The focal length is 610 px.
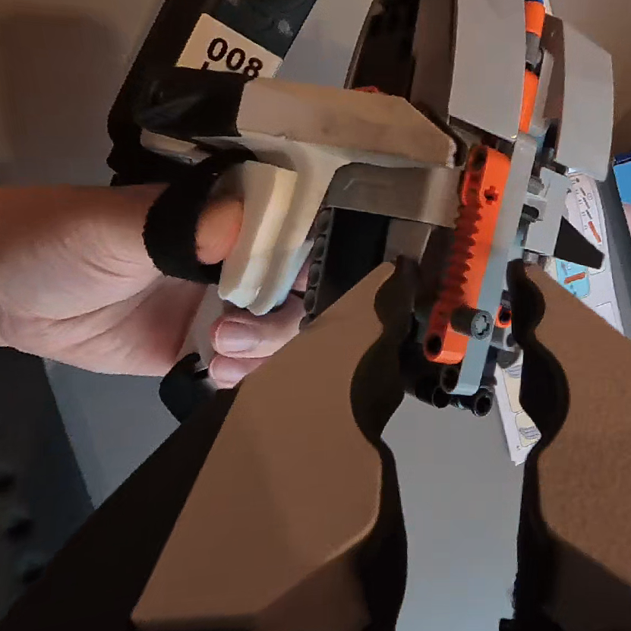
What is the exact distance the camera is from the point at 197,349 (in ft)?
0.788

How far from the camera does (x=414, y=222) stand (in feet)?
0.498

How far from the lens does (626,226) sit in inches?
17.21

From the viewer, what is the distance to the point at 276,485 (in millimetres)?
82

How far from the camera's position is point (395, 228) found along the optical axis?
0.158 m

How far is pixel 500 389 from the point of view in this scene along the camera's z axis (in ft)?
1.295
